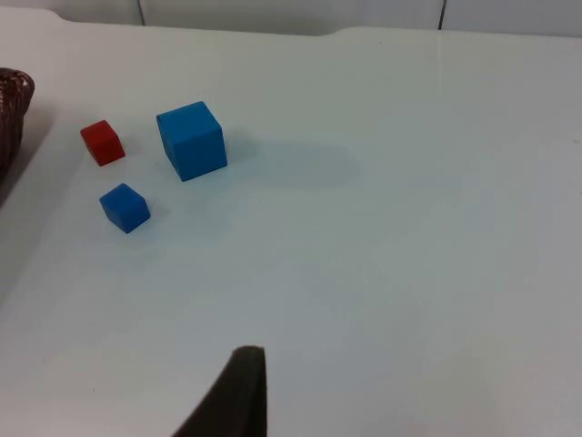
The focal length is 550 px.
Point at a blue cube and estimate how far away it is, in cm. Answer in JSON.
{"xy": [191, 132], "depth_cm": 51.8}
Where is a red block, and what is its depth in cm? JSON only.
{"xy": [102, 140], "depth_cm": 55.1}
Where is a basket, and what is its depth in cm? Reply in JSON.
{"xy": [16, 86], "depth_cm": 54.3}
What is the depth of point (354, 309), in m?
0.449
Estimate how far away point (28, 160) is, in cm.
57.4
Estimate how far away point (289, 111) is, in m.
0.622
